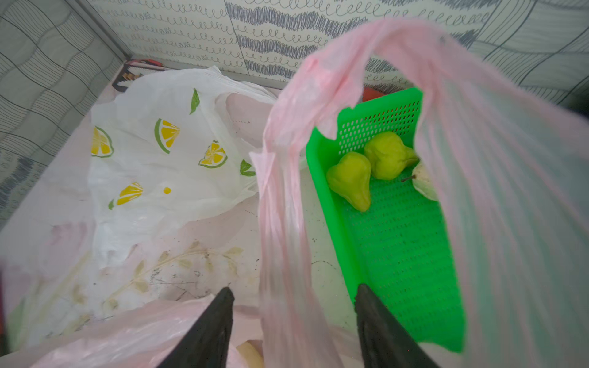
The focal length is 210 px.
(1) Suppose the robot wants the green basket at column 391, row 244 to leave its view as fast as possible. Should it rotate the camera left or right?
1) left 2) right
Solution: 1
(2) If the gripper pushed the green pear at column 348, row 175 sideways away from itself, which way would the green pear slide, left or right, from the camera's view?
1) left 2) right
Solution: 2
